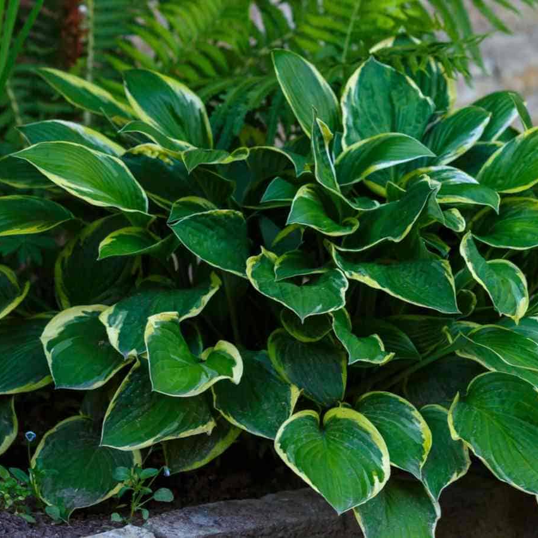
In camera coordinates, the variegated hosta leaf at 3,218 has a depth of 1.5 meters.
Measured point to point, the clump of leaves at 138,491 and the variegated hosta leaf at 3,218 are 0.3 meters apart.
